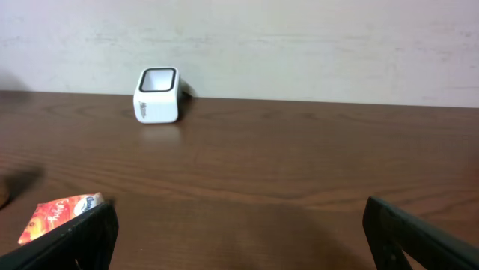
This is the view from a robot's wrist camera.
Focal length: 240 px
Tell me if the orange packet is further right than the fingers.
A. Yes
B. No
B
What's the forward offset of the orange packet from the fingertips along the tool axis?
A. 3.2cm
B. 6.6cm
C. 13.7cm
C
